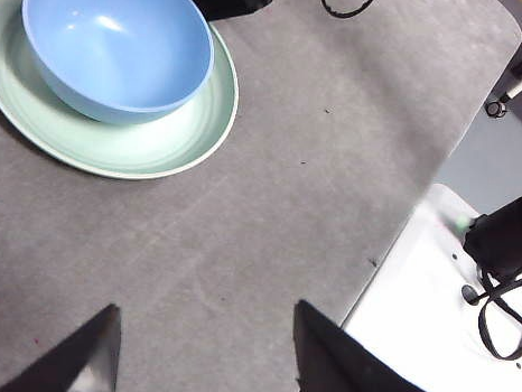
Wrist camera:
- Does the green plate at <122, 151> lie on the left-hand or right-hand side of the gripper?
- Left for the green plate at <122, 151>.
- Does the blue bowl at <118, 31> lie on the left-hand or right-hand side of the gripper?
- Left for the blue bowl at <118, 31>.
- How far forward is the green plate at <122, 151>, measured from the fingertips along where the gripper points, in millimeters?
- Around 266 millimeters to go.
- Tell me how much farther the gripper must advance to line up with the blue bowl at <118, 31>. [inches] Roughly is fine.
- Looks like 14 inches.
